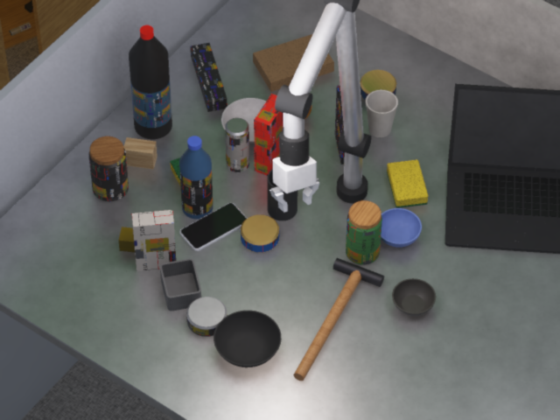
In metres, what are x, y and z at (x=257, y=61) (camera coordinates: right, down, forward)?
(-0.052, -0.348, 4.476)

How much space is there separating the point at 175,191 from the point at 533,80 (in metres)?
0.872

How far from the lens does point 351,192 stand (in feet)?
13.839

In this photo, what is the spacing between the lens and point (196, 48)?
14.737 feet

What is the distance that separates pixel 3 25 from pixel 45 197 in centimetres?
159.8

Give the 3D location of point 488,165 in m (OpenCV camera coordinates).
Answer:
(0.470, -0.099, 4.291)

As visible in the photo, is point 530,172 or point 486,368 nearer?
point 486,368

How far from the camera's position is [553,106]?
13.761ft

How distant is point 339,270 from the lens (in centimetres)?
410.7

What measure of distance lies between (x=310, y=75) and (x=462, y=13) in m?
0.854

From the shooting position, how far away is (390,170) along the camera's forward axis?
4265mm

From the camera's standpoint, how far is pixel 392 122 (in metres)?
4.340

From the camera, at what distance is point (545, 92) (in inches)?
164.46

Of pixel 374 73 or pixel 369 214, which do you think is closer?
pixel 369 214

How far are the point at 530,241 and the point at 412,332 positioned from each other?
0.359 meters

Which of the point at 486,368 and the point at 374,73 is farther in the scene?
the point at 374,73

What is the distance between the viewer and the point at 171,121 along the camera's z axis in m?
4.371
